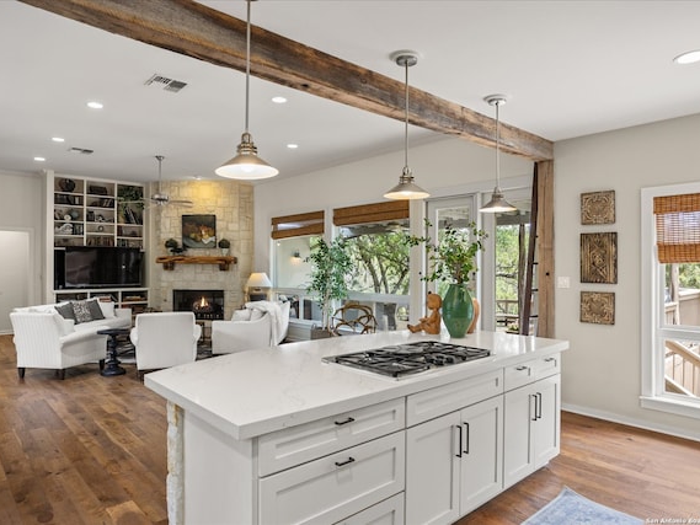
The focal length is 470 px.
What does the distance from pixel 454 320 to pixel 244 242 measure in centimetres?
612

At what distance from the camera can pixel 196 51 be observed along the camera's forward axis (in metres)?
2.27

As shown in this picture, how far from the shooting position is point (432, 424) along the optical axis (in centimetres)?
216

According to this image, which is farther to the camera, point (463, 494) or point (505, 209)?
point (505, 209)

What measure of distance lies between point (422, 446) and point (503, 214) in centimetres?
345

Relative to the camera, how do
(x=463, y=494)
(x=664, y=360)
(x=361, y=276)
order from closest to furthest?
(x=463, y=494)
(x=664, y=360)
(x=361, y=276)

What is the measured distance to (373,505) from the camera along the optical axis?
1.89 meters

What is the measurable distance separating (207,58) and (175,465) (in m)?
1.90

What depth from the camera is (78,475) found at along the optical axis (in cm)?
306

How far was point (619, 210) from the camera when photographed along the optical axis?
4.13 m

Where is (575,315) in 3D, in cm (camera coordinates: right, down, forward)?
(214, 50, 443)

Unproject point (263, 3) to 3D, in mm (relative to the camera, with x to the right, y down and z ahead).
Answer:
(-411, -1242, 2263)

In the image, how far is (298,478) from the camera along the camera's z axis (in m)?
1.63

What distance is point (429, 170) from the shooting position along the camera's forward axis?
18.1ft

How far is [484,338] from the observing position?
3.19m

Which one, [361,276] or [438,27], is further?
[361,276]

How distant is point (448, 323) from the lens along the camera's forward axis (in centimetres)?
319

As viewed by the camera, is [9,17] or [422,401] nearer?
[422,401]

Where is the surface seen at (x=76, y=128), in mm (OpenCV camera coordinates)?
(-2936, -1443, 5130)

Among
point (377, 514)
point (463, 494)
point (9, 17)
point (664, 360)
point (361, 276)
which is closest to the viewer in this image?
point (377, 514)

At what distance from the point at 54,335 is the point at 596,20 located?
585 cm

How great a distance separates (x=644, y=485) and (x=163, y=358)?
4.74m

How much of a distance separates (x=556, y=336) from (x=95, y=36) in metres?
4.49
